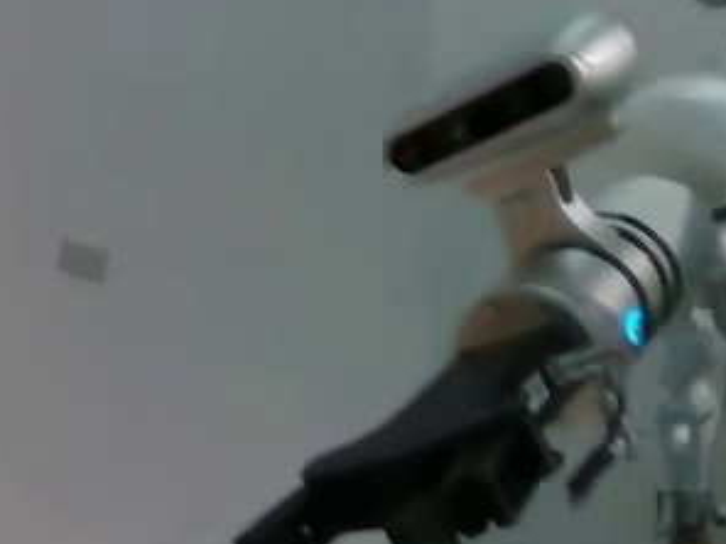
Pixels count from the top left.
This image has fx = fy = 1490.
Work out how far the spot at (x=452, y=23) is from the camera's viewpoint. 2.501 m.
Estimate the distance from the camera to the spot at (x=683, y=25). 2.494 m.
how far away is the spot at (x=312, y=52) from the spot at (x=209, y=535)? 0.281 m.
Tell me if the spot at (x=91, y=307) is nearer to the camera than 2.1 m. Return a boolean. True
